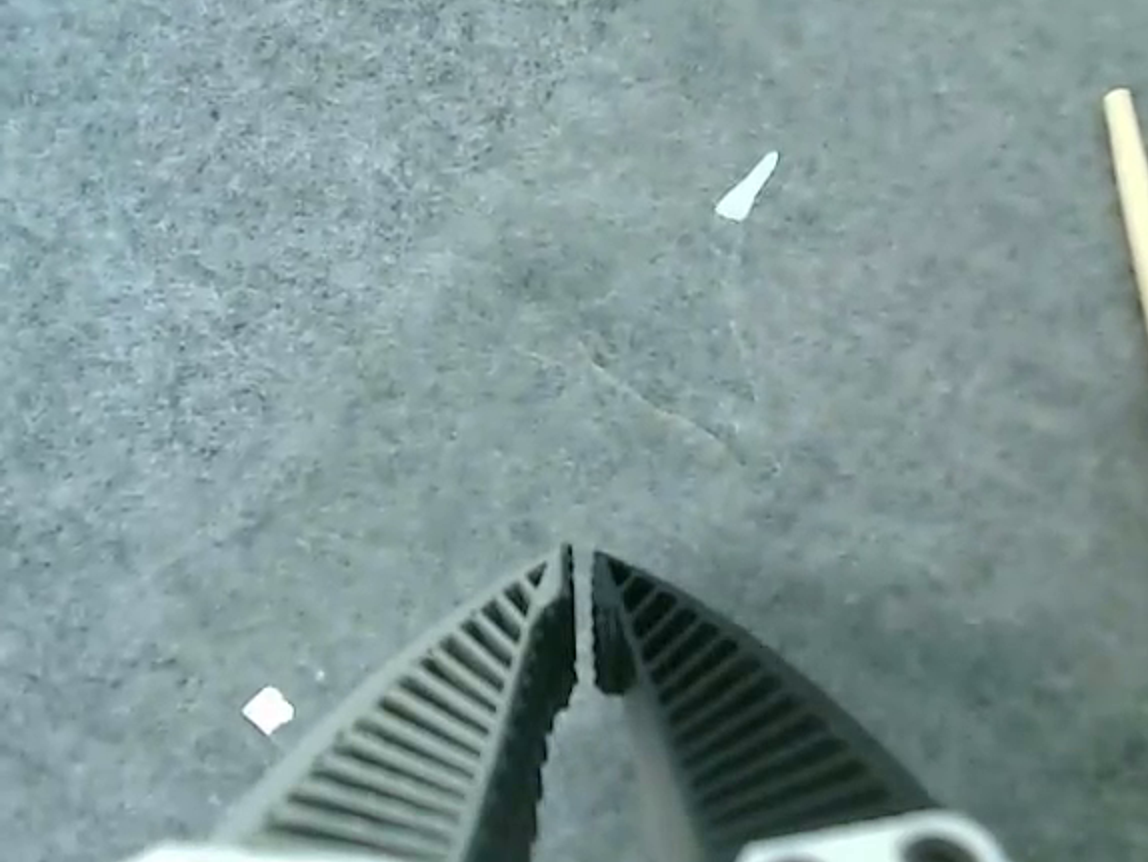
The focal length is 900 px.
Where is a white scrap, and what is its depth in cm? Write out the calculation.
Pixel: (745, 187)
Opposite edges: (724, 217), (775, 166)
Size in pixels = sqrt((775 - 724)^2 + (217 - 166)^2) = 72 px
Physical size ≈ 1.4 cm
Distance = focal length * physical size / size in pixels = 900 * 1.4 / 72 = 17.5 cm
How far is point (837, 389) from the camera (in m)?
0.157
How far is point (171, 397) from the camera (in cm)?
16.1
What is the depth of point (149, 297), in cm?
16.6
